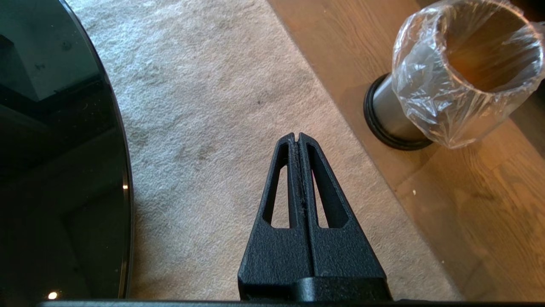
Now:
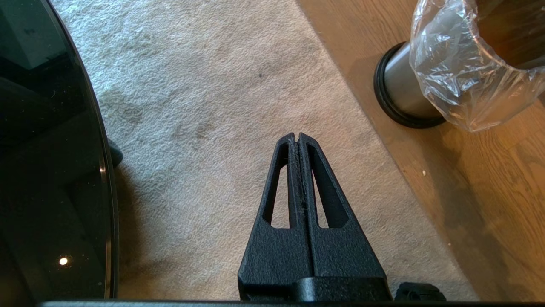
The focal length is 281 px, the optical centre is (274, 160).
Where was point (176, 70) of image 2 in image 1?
[181, 97]
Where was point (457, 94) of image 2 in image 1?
[435, 114]
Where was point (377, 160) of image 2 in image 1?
[369, 180]
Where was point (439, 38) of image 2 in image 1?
[416, 67]
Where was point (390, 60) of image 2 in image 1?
[377, 88]
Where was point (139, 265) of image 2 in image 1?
[138, 283]
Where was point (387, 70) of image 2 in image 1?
[375, 97]
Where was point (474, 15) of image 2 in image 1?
[444, 47]
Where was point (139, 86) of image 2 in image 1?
[146, 111]
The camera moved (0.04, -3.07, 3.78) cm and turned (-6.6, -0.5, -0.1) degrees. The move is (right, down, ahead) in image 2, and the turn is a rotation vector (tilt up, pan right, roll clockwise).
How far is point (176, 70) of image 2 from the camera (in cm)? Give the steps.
In image 1: (181, 97)
Lens distortion: small
Corrected for the turn = (181, 97) rotated by (6.6, 0.5, 0.1) degrees = (181, 62)
Disparity in y = 62 - 70 = -8 px, too small to triangulate
Depth by eye ≈ 69.4 cm
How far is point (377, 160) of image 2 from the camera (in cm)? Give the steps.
In image 1: (369, 180)
Lens distortion: small
Corrected for the turn = (369, 180) rotated by (6.6, 0.5, 0.1) degrees = (372, 148)
Disparity in y = 148 - 160 = -12 px
Pixels from centre = 148 - 160 = -12 px
Depth = (focal length · move down - pixels from centre · move ahead) / disparity = (281 · (-3.07) - (-12) · 3.78) / (-12) = (-862.67 - (-45.36)) / (-12) = -817.31 / (-12) = 68.1 cm
